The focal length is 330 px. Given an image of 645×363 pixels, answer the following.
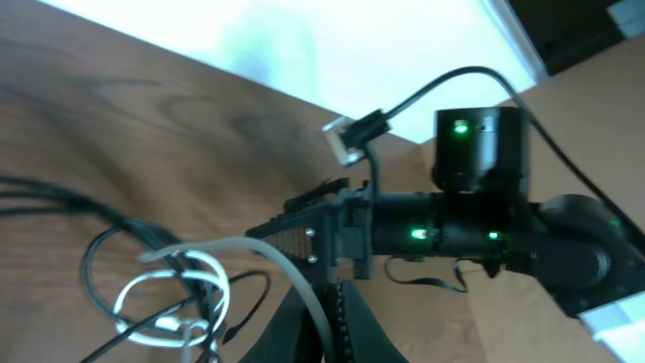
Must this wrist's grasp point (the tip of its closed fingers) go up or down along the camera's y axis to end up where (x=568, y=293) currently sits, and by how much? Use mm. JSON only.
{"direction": "down", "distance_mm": 39}

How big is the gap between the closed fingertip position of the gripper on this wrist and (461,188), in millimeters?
192

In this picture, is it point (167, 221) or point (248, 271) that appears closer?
point (167, 221)

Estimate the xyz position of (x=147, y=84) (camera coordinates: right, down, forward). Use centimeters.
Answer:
(-24.2, -13.3, 44.3)

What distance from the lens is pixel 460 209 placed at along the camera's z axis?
0.839 ft

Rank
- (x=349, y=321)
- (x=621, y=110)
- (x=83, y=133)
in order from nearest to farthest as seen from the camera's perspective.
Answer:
1. (x=349, y=321)
2. (x=83, y=133)
3. (x=621, y=110)

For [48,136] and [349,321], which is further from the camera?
[48,136]

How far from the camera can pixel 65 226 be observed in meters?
0.321

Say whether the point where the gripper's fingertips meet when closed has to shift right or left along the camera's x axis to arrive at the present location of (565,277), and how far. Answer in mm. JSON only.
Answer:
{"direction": "right", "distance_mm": 154}

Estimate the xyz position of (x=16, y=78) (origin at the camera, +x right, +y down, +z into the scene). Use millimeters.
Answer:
(-320, -108, 337)

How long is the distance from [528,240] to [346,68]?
491mm

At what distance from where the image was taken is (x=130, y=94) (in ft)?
1.377

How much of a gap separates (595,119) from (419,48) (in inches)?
18.96

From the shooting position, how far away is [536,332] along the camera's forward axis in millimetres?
784

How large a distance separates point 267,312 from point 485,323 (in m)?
0.683

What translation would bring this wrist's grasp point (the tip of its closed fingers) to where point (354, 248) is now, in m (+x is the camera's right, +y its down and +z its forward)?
(0.024, 0.017, 0.157)

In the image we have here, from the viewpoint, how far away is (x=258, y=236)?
26.5 centimetres

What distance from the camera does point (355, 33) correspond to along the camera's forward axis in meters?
0.547

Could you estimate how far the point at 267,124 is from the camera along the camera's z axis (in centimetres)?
58.7

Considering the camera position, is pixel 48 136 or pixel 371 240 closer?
pixel 371 240

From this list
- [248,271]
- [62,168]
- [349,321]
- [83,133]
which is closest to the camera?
[349,321]

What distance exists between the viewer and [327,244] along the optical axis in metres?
0.236

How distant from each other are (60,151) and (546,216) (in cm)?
45.1

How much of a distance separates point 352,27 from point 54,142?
43.5 cm

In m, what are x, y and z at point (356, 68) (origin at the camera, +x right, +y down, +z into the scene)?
(0.061, -0.220, 0.632)

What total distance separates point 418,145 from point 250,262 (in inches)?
30.01

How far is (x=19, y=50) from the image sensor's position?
34.8 centimetres
